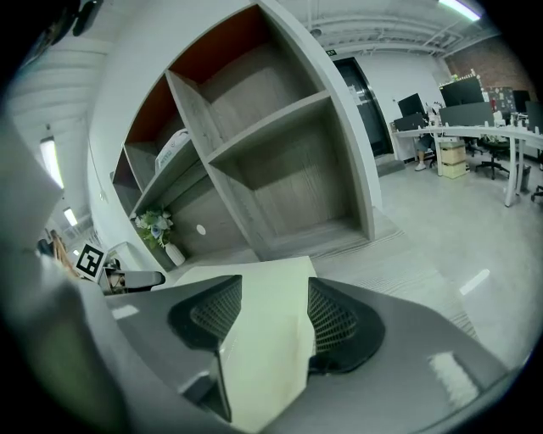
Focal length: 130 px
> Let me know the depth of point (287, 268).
17.9cm
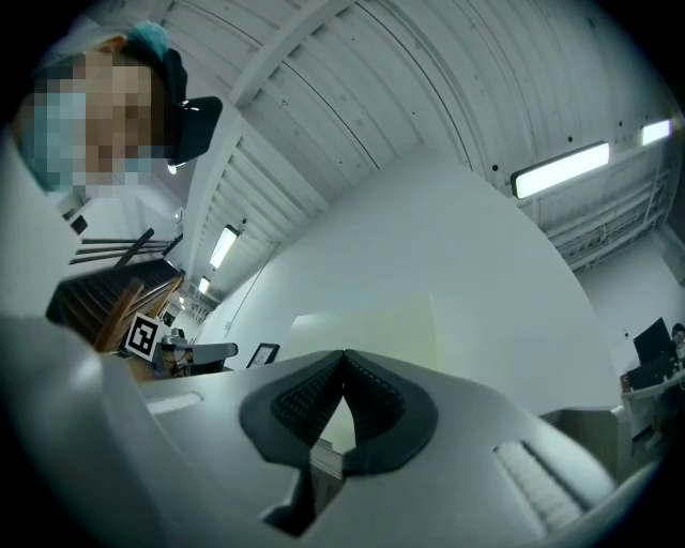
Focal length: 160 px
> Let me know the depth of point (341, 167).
132.9cm
